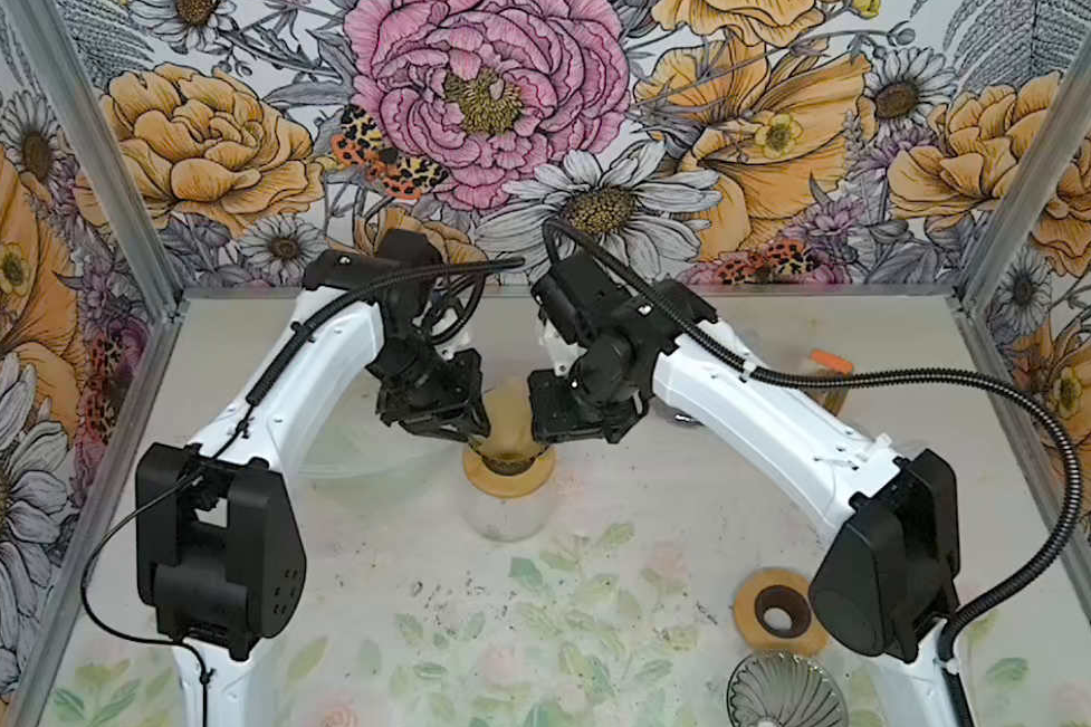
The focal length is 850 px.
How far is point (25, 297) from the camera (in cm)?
94.8
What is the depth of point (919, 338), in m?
1.218
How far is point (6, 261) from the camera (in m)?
0.917
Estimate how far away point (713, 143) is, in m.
1.104
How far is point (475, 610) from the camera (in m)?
0.931
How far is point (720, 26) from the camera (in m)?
0.988
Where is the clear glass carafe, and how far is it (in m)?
(505, 519), 1.005 m
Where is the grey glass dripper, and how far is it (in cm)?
(786, 706), 82.9 cm
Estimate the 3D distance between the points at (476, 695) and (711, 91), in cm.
75.3
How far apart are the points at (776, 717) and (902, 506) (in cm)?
33.6
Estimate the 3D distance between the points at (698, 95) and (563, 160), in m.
0.191
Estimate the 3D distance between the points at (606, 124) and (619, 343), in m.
0.519
